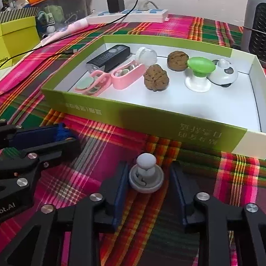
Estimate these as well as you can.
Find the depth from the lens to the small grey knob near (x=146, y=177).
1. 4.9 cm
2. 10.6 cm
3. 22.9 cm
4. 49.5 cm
2
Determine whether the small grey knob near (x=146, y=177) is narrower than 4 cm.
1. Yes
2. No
1
